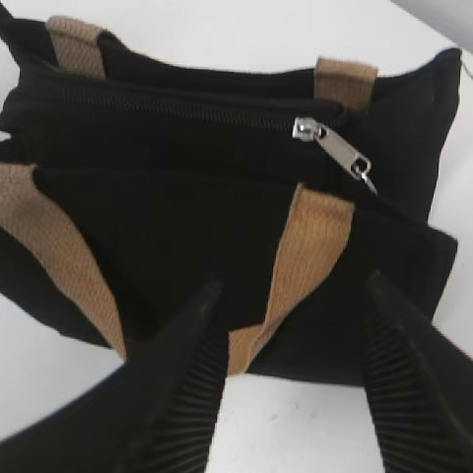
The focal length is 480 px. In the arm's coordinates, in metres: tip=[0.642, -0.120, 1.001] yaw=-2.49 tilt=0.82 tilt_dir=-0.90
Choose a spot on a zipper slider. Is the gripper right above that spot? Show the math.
Zipper slider: pixel (307, 130)
Going straight down, the gripper lands at: (298, 385)
Offset right in the image ≈ 0.006 m
Offset up in the image ≈ 0.077 m
Image right, in the arm's axes = (cos(yaw), sin(yaw)) = (cos(-2.49), sin(-2.49)) = (-0.795, -0.606)
Image up, in the arm's axes = (-sin(yaw), cos(yaw)) = (0.606, -0.795)
Move = offset right × image right + offset up × image up = 0.006 × (-0.795, -0.606) + 0.077 × (0.606, -0.795) = (0.042, -0.065) m
Goal = tip + move = (0.642, -0.120) + (0.042, -0.065) = (0.684, -0.185) m
Length of the move = √(0.042² + (-0.065)²) = 0.077 m
Lined up (within 0.02 m)? 0.077 ≥ 0.02, so no
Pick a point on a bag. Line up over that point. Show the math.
Bag: pixel (191, 221)
Going straight down, the gripper lands at: (298, 385)
Offset right in the image ≈ -0.043 m
Offset up in the image ≈ 0.054 m
Image right, in the arm's axes = (cos(yaw), sin(yaw)) = (cos(-2.49), sin(-2.49)) = (-0.795, -0.606)
Image up, in the arm's axes = (-sin(yaw), cos(yaw)) = (0.606, -0.795)
Move = offset right × image right + offset up × image up = -0.043 × (-0.795, -0.606) + 0.054 × (0.606, -0.795) = (0.067, -0.017) m
Goal = tip + move = (0.642, -0.120) + (0.067, -0.017) = (0.709, -0.137) m
Length of the move = √(0.067² + (-0.017)²) = 0.069 m
Lined up to begin with (within 0.02 m)? 0.069 ≥ 0.02, so no
